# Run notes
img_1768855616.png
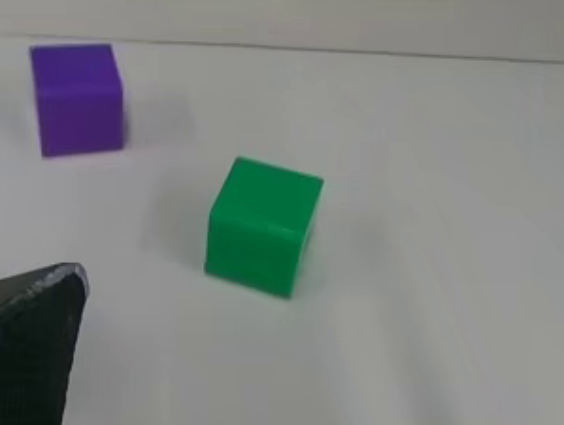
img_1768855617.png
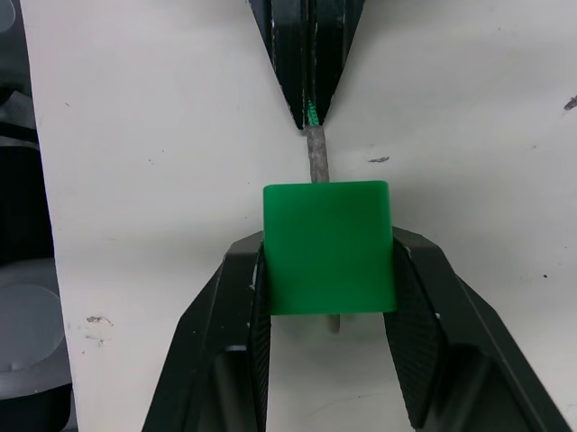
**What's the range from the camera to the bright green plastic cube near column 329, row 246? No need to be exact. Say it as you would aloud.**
eight centimetres

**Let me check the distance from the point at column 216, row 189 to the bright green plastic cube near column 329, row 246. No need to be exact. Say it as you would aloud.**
four centimetres

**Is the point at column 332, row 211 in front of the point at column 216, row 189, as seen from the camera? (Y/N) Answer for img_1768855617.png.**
Y

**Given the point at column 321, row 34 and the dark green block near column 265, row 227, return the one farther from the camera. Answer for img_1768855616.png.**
the point at column 321, row 34

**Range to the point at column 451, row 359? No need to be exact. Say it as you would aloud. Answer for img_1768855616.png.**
twenty-two centimetres

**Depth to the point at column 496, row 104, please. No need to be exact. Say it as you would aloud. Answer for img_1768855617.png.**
eleven centimetres

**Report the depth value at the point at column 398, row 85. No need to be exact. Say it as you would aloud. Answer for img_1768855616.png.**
thirty-two centimetres

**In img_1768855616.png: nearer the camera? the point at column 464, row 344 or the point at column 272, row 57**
the point at column 464, row 344

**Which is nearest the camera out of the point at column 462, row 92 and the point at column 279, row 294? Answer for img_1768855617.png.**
the point at column 279, row 294

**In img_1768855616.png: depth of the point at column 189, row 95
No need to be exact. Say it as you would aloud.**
thirty centimetres

